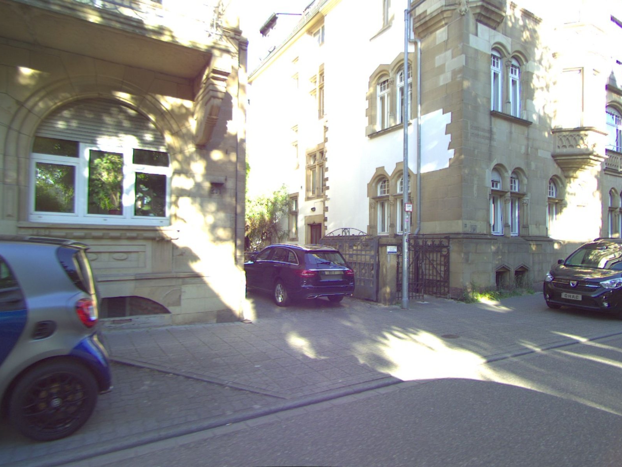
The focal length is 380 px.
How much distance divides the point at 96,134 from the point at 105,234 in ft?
5.37

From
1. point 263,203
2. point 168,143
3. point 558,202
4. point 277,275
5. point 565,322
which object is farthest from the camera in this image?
point 263,203

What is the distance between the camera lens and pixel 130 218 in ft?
21.4

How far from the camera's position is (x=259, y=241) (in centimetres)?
2360

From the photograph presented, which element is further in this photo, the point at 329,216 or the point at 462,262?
the point at 329,216

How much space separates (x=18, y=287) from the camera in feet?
9.43

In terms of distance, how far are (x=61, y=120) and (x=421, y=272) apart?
9.93m

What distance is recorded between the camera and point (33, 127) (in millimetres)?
5757

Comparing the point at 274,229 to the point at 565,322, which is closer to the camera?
the point at 565,322

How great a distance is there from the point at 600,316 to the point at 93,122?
11.0 meters

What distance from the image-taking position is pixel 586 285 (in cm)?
886

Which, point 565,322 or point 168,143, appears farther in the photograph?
point 565,322

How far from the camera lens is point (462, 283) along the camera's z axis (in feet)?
35.7

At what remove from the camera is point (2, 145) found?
539 cm

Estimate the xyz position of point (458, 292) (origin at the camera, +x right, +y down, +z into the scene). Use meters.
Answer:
(4.12, 1.58, 10.83)

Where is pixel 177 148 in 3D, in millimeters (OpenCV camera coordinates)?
(-2384, -1463, 6759)

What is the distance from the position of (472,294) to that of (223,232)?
7486 mm

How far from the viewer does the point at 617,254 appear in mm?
9412

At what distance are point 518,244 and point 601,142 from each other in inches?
305

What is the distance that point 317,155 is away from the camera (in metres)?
18.4

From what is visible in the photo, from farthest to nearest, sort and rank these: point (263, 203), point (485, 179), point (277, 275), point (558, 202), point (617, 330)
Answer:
point (263, 203), point (558, 202), point (485, 179), point (277, 275), point (617, 330)

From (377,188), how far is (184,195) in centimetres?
904

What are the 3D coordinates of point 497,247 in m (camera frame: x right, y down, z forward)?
(5.61, 0.40, 11.75)
